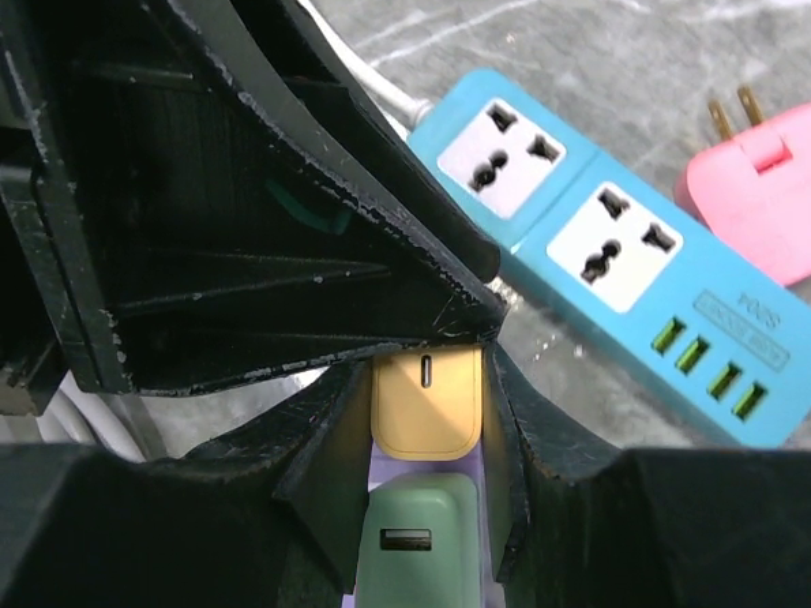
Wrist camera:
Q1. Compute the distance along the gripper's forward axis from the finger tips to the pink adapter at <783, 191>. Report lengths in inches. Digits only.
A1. 2.7

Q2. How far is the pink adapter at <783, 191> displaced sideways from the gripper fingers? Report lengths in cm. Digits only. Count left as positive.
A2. -12.5

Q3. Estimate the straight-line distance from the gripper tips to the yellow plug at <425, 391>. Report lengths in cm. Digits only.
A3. 1.8

